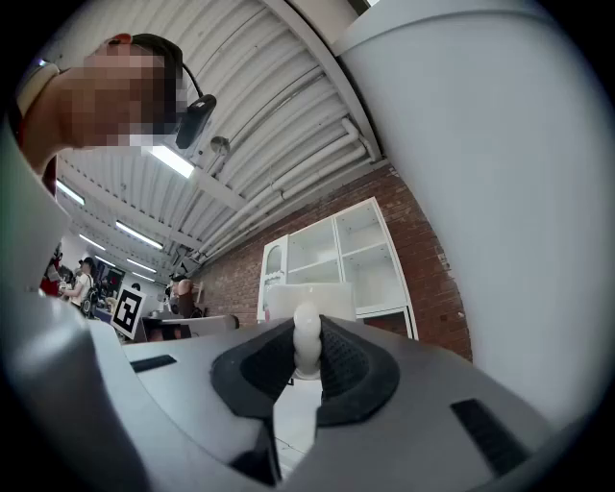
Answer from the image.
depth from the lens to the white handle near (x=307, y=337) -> Around 3.8 inches
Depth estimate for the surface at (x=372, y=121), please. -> Around 43.1 inches
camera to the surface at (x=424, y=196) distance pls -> Around 31.2 inches
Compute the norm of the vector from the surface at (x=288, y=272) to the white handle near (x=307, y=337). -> Around 37.8 inches
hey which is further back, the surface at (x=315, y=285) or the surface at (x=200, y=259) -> The surface at (x=200, y=259)
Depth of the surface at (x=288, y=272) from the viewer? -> Around 40.8 inches
